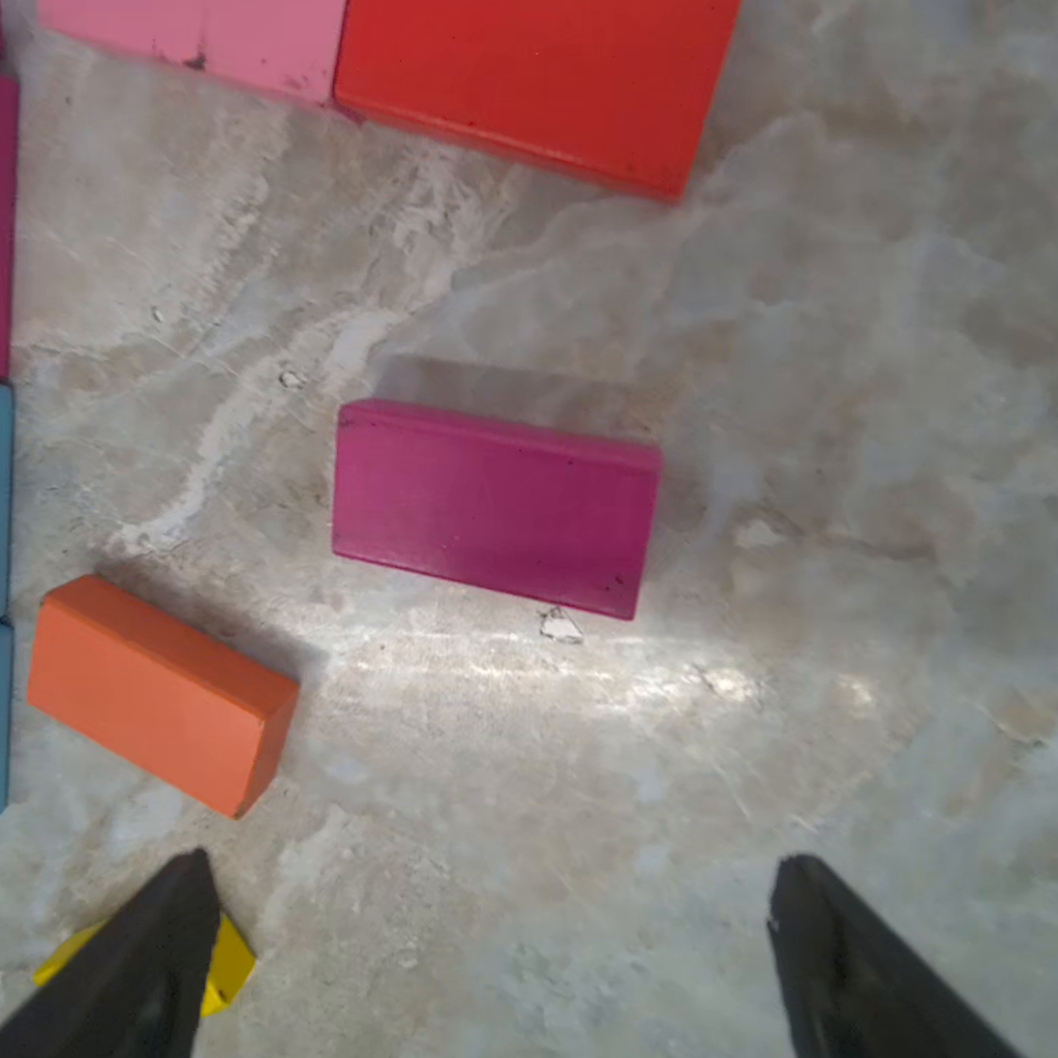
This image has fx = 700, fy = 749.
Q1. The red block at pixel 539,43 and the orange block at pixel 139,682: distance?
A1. 14.7 centimeters

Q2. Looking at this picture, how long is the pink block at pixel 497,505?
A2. 6.0 centimeters

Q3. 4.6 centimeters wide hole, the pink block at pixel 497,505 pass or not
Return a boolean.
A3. true

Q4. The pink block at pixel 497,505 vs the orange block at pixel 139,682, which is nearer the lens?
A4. the pink block

